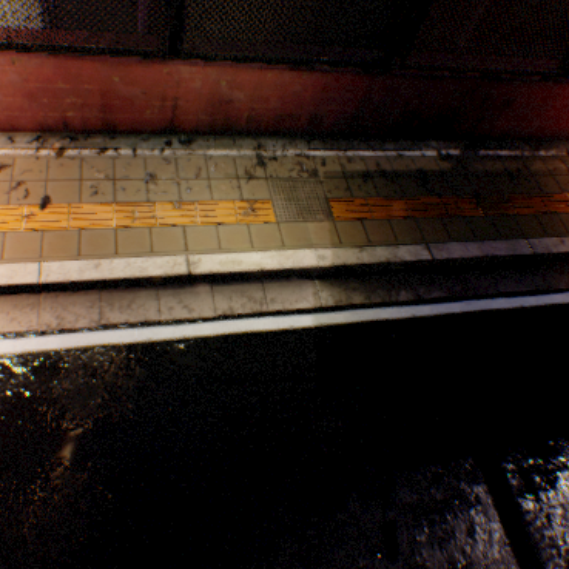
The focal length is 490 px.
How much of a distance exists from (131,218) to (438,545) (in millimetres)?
4096

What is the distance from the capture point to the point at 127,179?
531 cm

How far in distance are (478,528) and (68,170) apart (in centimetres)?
525

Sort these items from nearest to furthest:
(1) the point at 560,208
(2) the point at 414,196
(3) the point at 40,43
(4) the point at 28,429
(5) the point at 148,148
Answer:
(4) the point at 28,429 → (3) the point at 40,43 → (5) the point at 148,148 → (2) the point at 414,196 → (1) the point at 560,208

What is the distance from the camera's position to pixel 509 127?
698cm

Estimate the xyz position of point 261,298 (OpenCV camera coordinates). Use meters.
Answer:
(-0.26, 0.12, 5.15)

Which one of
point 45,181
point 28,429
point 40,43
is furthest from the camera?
point 45,181

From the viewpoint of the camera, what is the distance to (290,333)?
5029 millimetres

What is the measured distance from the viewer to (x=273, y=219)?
215 inches

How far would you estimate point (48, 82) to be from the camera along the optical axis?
4820mm

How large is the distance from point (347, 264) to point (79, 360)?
2.85 metres

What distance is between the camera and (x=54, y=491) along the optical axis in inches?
152

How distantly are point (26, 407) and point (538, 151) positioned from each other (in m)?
7.28

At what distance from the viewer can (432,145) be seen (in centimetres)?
677

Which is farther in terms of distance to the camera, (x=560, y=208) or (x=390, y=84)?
(x=560, y=208)

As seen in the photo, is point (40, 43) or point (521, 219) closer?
point (40, 43)

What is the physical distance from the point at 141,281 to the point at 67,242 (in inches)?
32.4

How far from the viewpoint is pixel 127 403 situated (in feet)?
14.2

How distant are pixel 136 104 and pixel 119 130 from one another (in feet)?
1.42

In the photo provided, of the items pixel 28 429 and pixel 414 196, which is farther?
pixel 414 196

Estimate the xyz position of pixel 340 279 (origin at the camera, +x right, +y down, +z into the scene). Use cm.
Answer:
(59, -8, 549)

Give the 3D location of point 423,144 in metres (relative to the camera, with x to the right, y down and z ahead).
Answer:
(1.88, -1.96, 6.73)

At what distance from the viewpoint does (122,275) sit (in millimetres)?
4697
